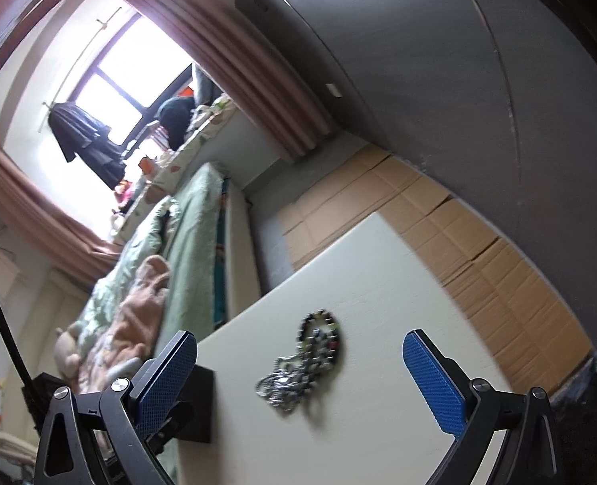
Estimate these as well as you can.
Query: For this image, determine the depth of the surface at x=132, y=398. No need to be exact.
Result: 0.06 m
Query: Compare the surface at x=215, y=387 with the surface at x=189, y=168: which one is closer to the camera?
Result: the surface at x=215, y=387
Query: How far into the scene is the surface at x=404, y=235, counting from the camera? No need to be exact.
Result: 0.79 m
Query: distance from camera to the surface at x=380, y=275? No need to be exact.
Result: 0.24 m
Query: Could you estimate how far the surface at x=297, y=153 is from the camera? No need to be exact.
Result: 1.56 m
